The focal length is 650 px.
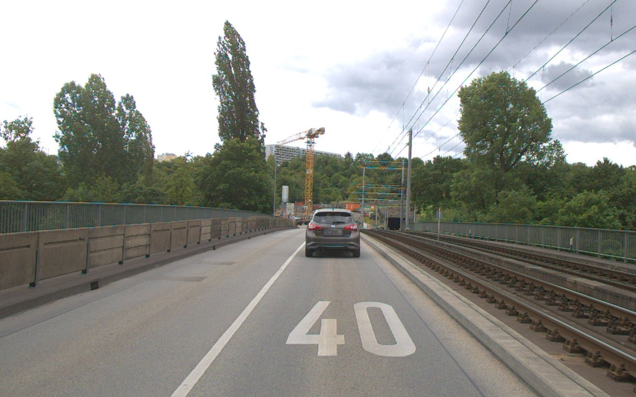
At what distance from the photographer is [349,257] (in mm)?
20581

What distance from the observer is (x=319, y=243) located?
65.1 feet

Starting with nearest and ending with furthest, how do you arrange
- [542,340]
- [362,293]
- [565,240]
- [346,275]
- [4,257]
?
1. [542,340]
2. [4,257]
3. [362,293]
4. [346,275]
5. [565,240]

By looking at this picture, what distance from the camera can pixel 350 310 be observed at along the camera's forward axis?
9728 mm

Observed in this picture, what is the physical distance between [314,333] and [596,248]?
1838cm

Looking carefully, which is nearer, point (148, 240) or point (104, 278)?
point (104, 278)

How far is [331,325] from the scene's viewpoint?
27.6 feet

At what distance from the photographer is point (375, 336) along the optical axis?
765 centimetres

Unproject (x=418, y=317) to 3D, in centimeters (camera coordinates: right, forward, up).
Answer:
(142, 904, -159)

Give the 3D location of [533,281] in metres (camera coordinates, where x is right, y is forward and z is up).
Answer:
(4.67, 13.86, -1.72)

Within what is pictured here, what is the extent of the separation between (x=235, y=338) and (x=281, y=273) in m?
7.68

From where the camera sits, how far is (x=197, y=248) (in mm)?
21223

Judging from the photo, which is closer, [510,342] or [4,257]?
[510,342]

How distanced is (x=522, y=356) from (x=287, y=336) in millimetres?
2822

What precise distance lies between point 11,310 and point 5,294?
2.22 ft

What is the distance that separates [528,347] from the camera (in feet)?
21.1

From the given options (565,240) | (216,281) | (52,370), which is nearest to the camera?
(52,370)

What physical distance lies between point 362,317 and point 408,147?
2810 inches

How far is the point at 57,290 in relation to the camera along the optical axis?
10216 millimetres

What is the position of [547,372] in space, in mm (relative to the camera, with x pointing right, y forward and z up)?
(1987, 5516, -1433)

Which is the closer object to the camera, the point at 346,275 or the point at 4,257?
the point at 4,257

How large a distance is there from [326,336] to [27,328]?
3606mm

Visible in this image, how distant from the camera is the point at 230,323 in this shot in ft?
28.2
